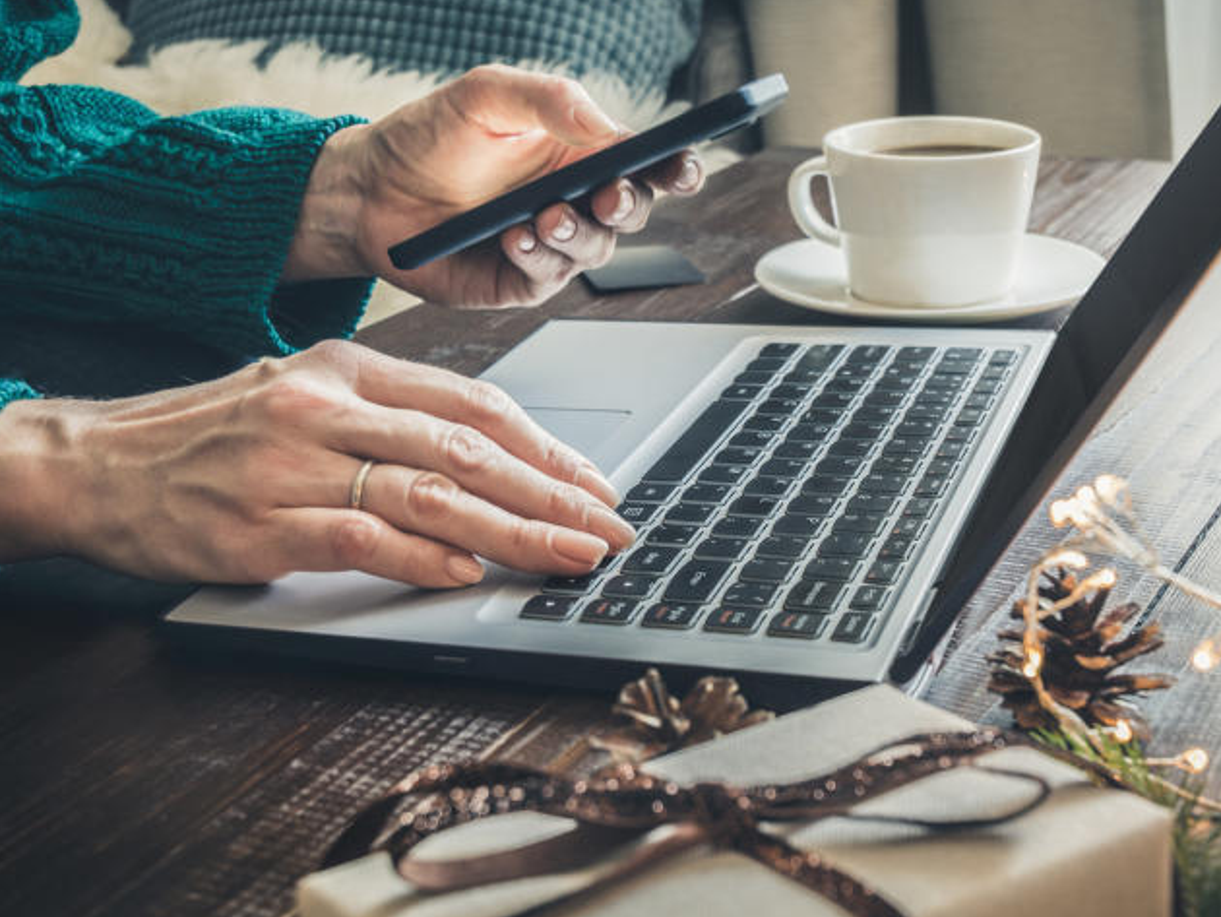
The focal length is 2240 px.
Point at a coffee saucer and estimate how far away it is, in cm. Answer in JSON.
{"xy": [1030, 291], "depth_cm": 90.6}
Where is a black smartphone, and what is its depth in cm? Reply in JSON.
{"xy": [592, 171], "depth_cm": 82.4}
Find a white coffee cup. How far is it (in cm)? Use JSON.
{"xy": [923, 206], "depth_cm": 88.1}
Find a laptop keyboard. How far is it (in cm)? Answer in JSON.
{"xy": [793, 495], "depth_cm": 71.7}
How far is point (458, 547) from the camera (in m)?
0.68
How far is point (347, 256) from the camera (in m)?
0.96
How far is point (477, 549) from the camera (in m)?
0.68
